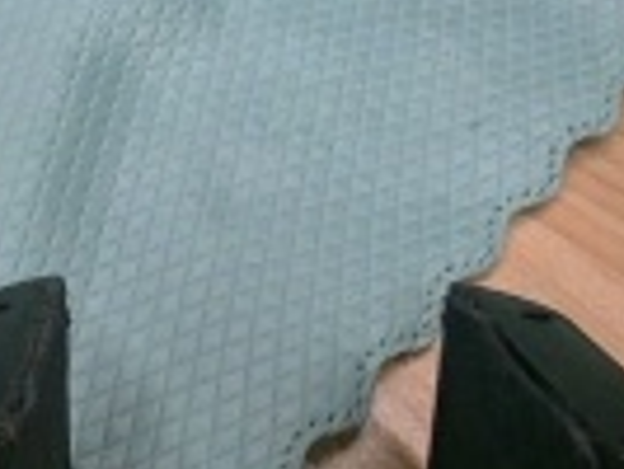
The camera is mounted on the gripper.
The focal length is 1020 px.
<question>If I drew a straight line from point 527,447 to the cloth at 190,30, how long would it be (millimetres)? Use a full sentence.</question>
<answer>The distance separating point 527,447 and the cloth at 190,30 is roughly 87 mm.</answer>
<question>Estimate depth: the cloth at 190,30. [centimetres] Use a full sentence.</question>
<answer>In this image, the depth of the cloth at 190,30 is roughly 14.6 cm.</answer>
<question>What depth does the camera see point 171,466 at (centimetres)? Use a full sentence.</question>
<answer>Looking through the camera, point 171,466 is about 10.0 cm away.</answer>
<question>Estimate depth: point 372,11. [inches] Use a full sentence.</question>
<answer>From the viewpoint of this photo, point 372,11 is 6.0 in away.</answer>
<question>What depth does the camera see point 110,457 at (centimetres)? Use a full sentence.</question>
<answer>The distance from the camera to point 110,457 is 9.8 cm.</answer>
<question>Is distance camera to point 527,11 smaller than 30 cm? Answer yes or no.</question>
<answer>yes</answer>
